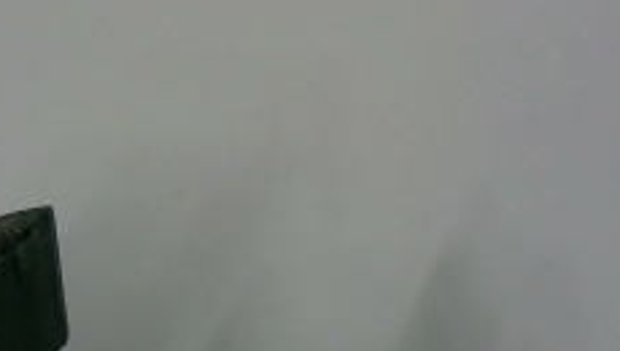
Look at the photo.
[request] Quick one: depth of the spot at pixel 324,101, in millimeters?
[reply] About 180 millimeters from the camera.
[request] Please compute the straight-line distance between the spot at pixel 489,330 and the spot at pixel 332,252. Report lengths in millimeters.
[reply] It comes to 45 millimeters.
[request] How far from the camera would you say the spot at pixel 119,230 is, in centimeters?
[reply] The depth is 14.5 centimeters.
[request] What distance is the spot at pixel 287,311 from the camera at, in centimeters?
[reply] Depth: 14.2 centimeters.
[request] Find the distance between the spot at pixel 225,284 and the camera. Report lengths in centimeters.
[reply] 14.3 centimeters.
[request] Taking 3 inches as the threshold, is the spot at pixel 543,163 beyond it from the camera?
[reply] Yes.
